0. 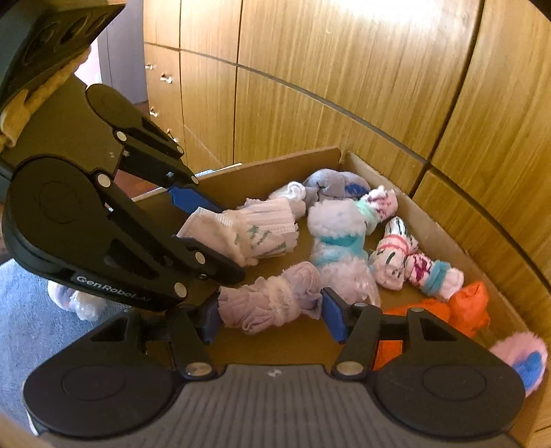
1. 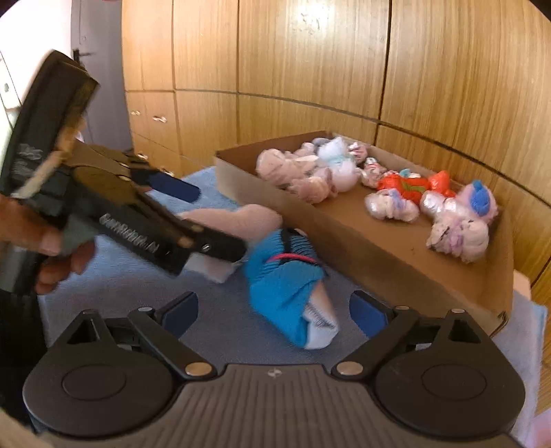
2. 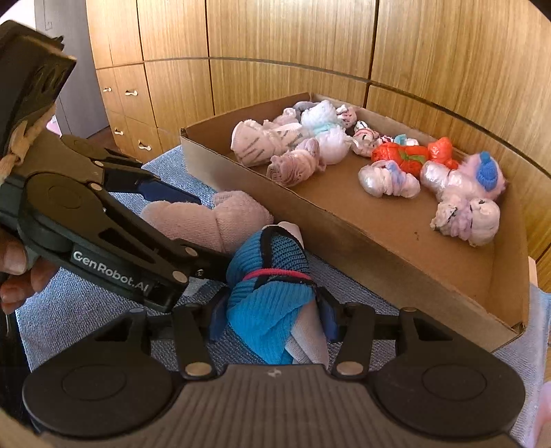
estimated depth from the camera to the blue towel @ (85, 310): 5.5 in
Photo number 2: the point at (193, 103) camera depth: 20.0 in
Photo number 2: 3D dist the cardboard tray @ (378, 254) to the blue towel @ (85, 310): 7.6 in
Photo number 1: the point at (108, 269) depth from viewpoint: 7.4 in
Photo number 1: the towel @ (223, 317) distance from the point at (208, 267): 1.4 in
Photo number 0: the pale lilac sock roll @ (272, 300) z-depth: 4.8 in
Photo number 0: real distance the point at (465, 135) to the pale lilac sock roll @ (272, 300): 6.9 in
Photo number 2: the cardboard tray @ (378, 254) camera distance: 5.0 in
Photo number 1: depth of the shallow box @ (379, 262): 6.2 in
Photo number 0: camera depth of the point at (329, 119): 9.5 in
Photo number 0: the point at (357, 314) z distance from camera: 3.8 in
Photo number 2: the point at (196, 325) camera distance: 3.1 in
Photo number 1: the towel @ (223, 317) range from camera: 6.3 in
